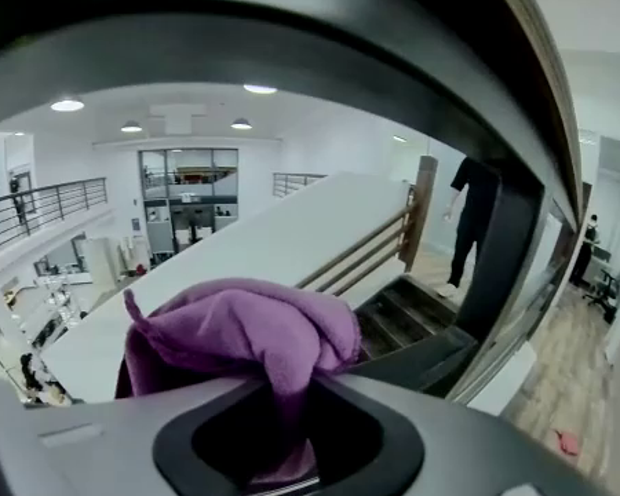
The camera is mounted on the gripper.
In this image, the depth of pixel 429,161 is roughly 72.8 in.
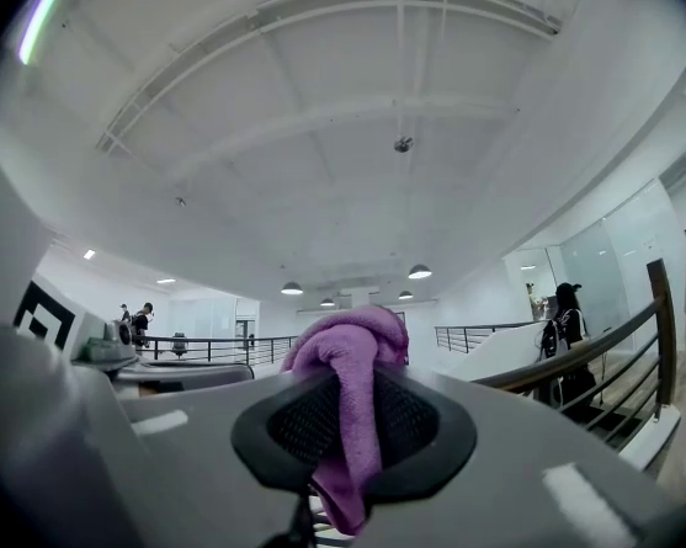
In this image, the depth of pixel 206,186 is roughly 107.3 in.
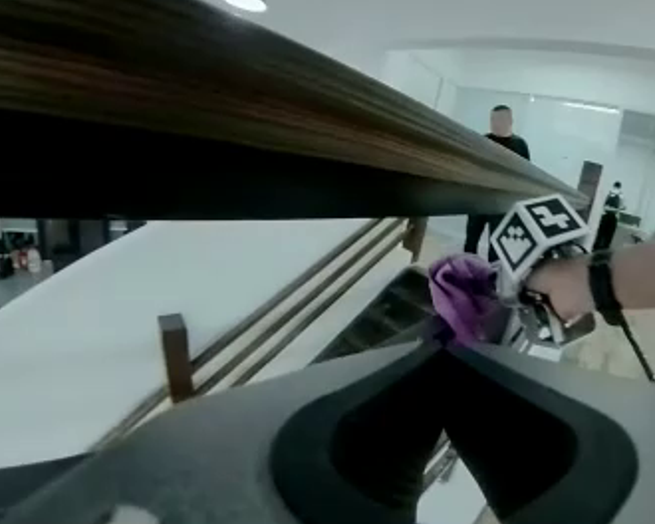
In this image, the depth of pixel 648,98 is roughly 68.0 in.
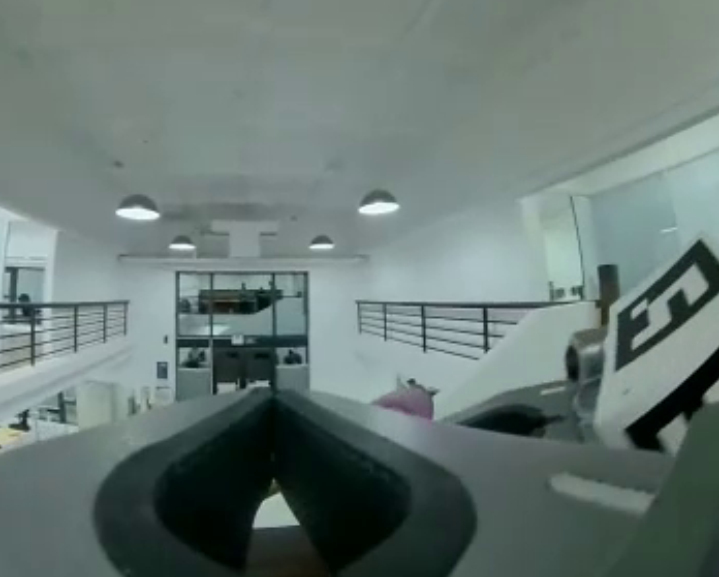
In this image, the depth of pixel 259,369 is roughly 305.3 in.
